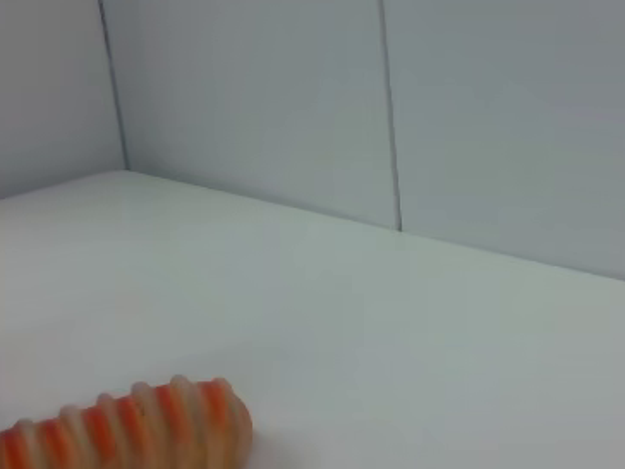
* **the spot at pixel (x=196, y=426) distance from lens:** 0.44 metres.
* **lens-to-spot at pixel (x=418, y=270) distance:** 0.70 metres.
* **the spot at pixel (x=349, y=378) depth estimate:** 0.55 metres.
